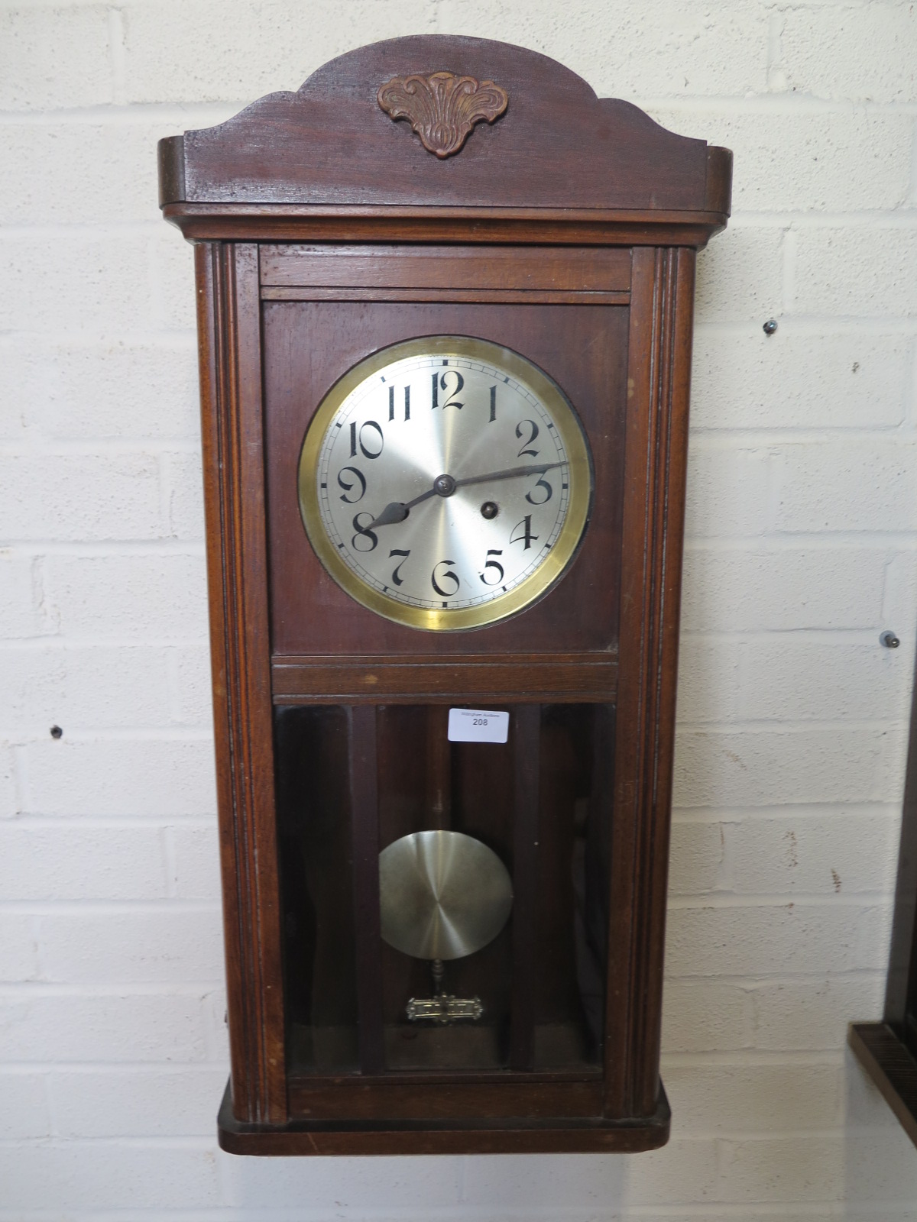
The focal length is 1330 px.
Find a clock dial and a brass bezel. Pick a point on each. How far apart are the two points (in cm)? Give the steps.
Clock dial: pixel (444, 482), depth ~ 88.8 cm
Brass bezel: pixel (562, 541), depth ~ 90.2 cm
Gap across the image ~ 8.9 cm
Depth gap = 90.2 - 88.8 = 1.4 cm
Distance = sqrt(gap across the image**2 + depth gap**2) = sqrt(8.9**2 + 1.4**2) = 9.0 cm
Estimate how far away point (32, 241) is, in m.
1.040
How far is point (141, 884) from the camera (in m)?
1.132
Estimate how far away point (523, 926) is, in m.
0.945
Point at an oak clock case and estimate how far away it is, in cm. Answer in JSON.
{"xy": [443, 592], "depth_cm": 90.5}
